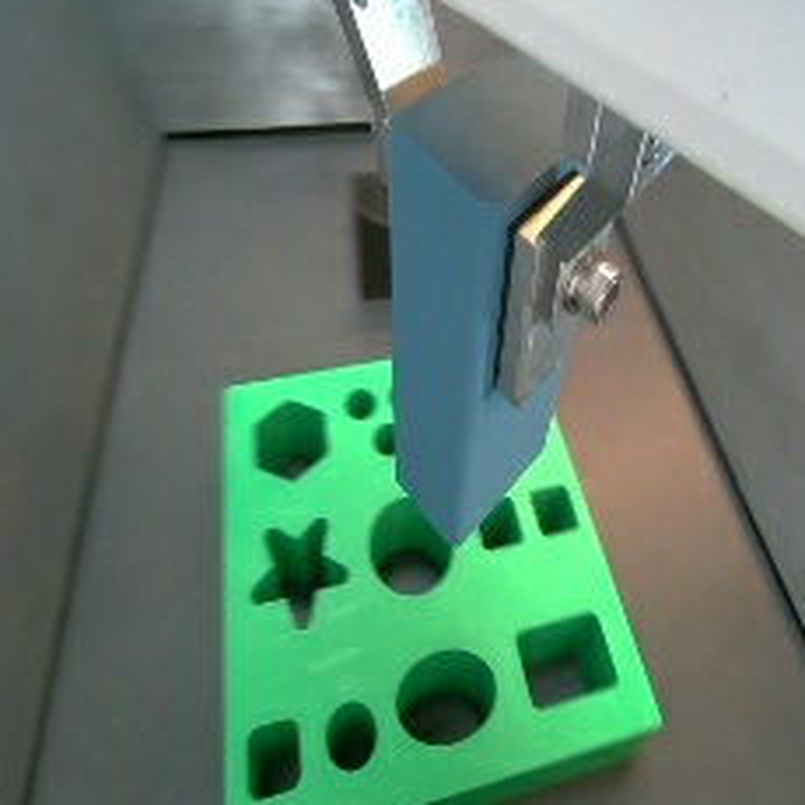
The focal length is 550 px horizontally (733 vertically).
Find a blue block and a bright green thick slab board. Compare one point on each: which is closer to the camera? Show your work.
Blue block: pixel (470, 159), depth ≈ 11.7 cm
Bright green thick slab board: pixel (362, 712), depth ≈ 30.0 cm
Depths: 11.7 < 30.0
Closer to the camera: blue block
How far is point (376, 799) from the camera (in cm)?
27.1
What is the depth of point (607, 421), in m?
0.465
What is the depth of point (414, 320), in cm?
14.8
